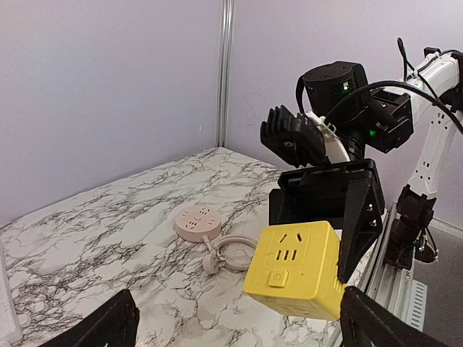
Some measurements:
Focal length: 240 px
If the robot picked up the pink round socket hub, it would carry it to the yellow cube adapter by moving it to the right in the frame.
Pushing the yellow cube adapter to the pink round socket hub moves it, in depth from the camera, farther
